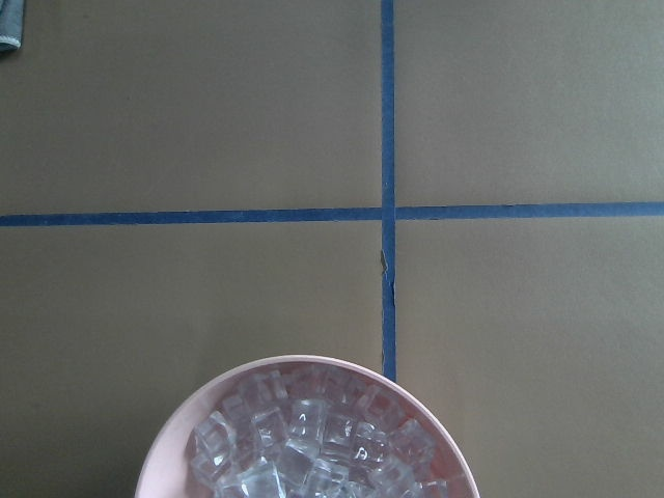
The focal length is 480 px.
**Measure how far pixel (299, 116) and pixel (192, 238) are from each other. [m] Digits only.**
0.132

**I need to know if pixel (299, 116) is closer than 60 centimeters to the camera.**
yep

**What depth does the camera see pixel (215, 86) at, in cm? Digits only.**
40.1

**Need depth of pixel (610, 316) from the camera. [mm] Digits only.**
350

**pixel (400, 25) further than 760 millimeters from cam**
nope

